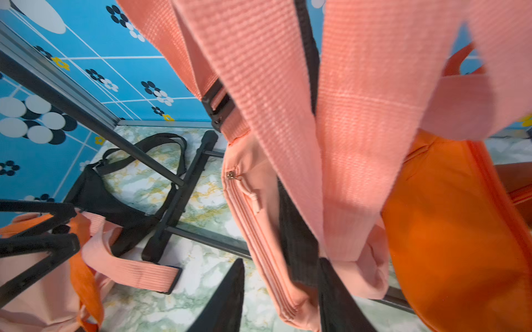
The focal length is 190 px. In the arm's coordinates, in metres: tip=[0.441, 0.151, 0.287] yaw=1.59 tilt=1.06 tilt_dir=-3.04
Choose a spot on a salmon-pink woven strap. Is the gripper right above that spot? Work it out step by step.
Salmon-pink woven strap: pixel (139, 274)
Where the gripper would land: (301, 287)
Gap right in the image: about -0.280 m
Gap up in the image: about 0.015 m
Image right, in the arm's axes = (cos(yaw), sin(yaw)) = (cos(1.59), sin(1.59)) = (-0.019, 1.000)
Image up, in the arm's axes = (-sin(yaw), cos(yaw)) = (-1.000, -0.019)
Move = gap right * image right + gap up * image up = -0.280 * (-0.019, 1.000) + 0.015 * (-1.000, -0.019) = (-0.010, -0.280) m
Target = tip + move = (0.441, 0.151) + (-0.010, -0.280) = (0.431, -0.129) m
Length of the move = sqrt((-0.010)^2 + (-0.280)^2) = 0.280 m
Lined up (within 0.02 m)? 0.280 >= 0.02, so no
